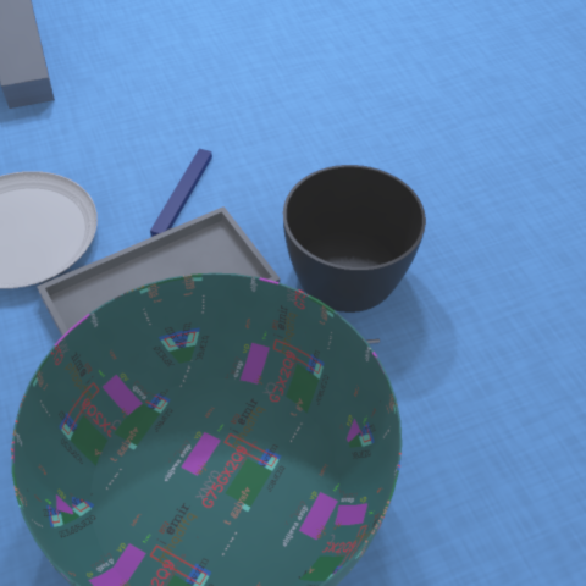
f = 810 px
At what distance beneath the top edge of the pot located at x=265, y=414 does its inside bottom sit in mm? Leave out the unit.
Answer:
99
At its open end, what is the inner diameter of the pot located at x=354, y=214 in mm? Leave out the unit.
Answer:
117
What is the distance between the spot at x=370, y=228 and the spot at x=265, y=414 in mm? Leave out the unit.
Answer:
218
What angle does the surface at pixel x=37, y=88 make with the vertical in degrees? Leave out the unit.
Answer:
15
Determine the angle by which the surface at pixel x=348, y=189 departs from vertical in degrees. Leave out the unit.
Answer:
8
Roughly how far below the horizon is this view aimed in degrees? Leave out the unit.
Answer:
53
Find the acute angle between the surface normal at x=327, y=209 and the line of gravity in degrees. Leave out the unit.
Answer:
77
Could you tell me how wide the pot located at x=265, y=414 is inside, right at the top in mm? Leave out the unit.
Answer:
257
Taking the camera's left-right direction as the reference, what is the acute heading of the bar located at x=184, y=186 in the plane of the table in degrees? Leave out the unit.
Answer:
71
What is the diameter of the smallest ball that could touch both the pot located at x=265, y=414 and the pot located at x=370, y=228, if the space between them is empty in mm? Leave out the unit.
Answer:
52
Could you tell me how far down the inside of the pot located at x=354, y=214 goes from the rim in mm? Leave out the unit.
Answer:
73
